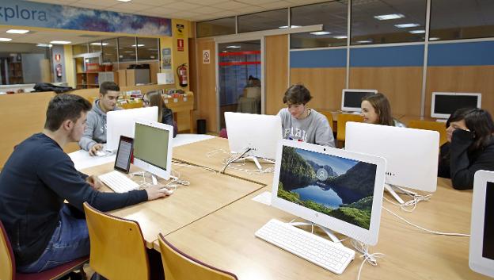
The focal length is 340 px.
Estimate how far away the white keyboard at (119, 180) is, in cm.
221.5
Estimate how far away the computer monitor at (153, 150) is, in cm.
220.1
